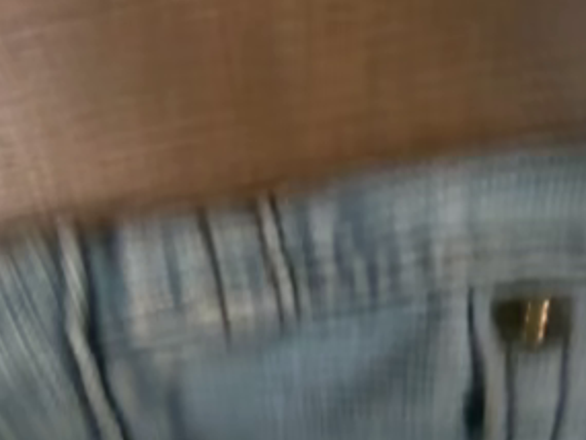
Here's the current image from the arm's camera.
the surface at <377, 17> distance from viewpoint (cm) = 9
straight-line distance the surface at <465, 313> to the surface at <54, 171> (cm) = 6
the surface at <29, 130> range from camera (cm) = 9
the surface at <465, 313> distance from lens (cm) = 10
